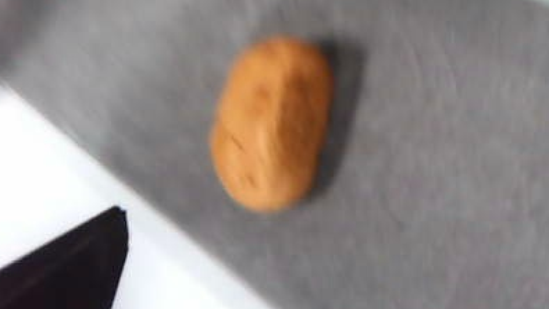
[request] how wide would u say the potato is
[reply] 5.8 centimetres
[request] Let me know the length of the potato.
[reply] 9.1 centimetres
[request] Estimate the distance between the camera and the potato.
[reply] 31.0 centimetres
